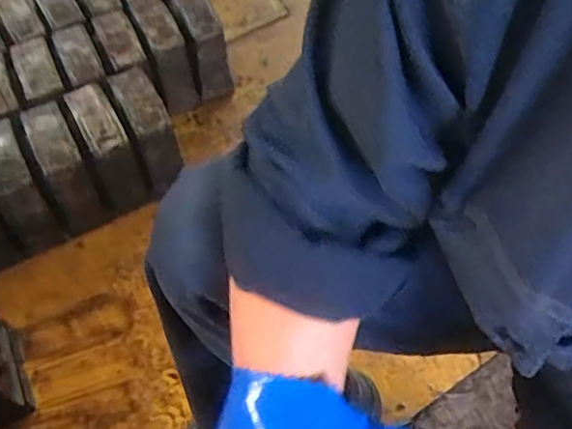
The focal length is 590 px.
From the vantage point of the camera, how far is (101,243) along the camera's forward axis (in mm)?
988

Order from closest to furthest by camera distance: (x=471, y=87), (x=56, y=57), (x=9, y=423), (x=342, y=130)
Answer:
(x=471, y=87) < (x=342, y=130) < (x=9, y=423) < (x=56, y=57)

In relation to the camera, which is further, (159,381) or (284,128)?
(159,381)

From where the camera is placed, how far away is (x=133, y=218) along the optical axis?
1.004 metres

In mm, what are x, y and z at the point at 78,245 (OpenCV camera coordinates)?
(-346, 52, 981)

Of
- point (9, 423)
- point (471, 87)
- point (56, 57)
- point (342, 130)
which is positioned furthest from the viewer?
point (56, 57)

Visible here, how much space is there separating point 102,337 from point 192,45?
0.519m

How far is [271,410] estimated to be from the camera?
30.1 centimetres

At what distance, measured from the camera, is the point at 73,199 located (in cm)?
94.0

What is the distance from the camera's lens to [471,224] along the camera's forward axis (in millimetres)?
274

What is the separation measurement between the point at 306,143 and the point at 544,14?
0.119 metres

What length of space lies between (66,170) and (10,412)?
35.2 cm

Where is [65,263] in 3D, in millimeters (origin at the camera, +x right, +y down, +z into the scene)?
(-363, 80, 966)

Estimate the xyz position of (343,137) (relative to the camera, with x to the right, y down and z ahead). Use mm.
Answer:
(27, -36, 277)

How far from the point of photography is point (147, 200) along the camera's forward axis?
3.306 feet

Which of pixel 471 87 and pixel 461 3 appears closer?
pixel 461 3

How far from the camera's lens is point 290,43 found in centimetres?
117.6

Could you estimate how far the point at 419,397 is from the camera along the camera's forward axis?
0.782m

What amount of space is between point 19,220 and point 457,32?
828mm

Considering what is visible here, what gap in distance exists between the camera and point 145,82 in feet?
3.112

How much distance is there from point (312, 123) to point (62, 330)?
744 millimetres

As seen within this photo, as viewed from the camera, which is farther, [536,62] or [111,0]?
[111,0]

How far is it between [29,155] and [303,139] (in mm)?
721
